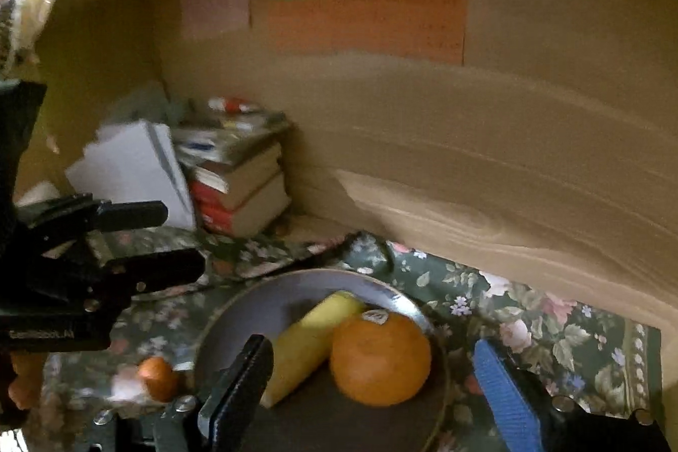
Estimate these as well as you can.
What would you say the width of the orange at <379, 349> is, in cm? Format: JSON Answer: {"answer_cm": 6.5}
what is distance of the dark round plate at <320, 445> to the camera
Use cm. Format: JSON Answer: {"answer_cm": 18.4}
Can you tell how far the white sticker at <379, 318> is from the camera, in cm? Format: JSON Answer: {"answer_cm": 19.9}
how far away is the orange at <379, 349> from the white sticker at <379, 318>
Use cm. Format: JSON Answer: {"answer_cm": 2.3}
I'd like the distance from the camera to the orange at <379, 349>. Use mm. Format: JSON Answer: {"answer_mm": 184}
